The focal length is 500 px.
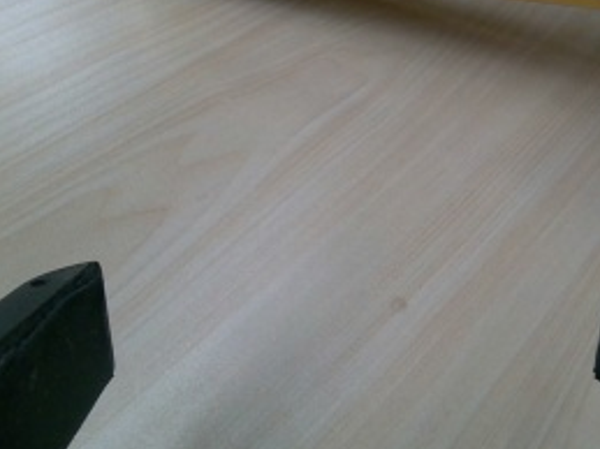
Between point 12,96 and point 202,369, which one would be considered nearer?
point 202,369

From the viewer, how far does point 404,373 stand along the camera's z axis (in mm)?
169

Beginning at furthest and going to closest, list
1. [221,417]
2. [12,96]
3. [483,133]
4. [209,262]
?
1. [483,133]
2. [12,96]
3. [209,262]
4. [221,417]

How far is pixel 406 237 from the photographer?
19.7cm

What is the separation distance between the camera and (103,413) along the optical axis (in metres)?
0.152

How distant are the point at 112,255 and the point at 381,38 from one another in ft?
0.546

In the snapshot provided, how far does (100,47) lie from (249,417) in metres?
0.173

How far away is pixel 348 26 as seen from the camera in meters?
0.254

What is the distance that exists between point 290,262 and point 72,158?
9.5 cm

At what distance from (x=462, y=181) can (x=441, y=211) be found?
0.064 feet

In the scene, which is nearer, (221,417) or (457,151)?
(221,417)

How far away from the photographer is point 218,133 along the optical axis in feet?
0.695

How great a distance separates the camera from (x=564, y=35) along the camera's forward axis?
0.273m

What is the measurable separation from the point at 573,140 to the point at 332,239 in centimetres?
13.0

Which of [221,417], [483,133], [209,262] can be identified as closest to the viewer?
[221,417]

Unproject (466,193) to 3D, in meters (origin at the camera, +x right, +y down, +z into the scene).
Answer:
(0.070, -0.013, 0.211)

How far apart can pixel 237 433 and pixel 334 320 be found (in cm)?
5.0

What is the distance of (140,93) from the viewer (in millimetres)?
217

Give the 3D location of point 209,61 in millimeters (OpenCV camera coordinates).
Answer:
(-41, -74, 231)

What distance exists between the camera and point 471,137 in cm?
22.7

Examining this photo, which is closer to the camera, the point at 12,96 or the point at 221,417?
the point at 221,417

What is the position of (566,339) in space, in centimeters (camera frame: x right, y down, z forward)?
(9.8, 4.2, 18.2)

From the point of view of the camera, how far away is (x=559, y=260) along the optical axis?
19.9 centimetres
